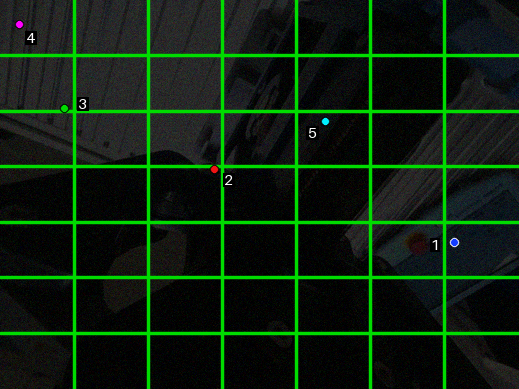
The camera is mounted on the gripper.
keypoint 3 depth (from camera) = 46 cm
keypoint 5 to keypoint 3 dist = 47 cm
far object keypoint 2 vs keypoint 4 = keypoint 4
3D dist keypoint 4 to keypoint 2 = 44 cm
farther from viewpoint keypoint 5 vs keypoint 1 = keypoint 1
